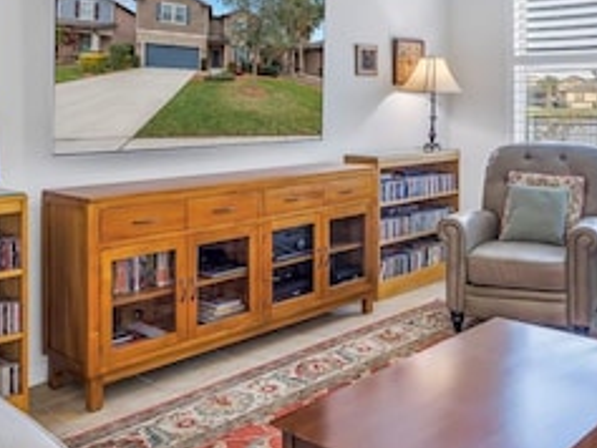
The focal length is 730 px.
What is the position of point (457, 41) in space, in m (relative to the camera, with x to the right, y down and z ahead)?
(1.19, -1.36, 5.18)

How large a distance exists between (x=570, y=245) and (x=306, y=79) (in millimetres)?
1796

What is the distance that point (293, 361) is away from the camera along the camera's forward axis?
351cm

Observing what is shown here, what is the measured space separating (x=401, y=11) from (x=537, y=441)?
371cm

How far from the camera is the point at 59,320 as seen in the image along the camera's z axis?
131 inches

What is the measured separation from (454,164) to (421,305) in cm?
118

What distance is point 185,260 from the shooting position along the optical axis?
10.9 ft

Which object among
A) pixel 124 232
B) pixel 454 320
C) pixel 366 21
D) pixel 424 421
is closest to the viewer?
pixel 424 421

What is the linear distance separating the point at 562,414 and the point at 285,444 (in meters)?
0.70

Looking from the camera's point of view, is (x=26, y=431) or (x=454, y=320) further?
(x=454, y=320)

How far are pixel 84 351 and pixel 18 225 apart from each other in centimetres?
57

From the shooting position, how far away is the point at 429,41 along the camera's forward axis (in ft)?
16.7

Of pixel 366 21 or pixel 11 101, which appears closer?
pixel 11 101

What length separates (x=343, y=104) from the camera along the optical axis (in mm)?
4546

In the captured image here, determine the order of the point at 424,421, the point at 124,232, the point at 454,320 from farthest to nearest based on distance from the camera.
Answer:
the point at 454,320
the point at 124,232
the point at 424,421

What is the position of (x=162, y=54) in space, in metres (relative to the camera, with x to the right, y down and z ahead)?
(-0.63, -0.83, 3.55)

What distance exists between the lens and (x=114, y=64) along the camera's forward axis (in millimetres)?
3408

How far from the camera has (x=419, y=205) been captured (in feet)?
15.7

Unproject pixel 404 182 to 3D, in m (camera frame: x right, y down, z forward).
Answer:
(0.68, -0.27, 4.54)

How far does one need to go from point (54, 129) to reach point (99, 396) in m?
1.13

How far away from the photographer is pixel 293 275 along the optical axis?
12.7 ft

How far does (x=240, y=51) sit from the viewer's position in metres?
3.85
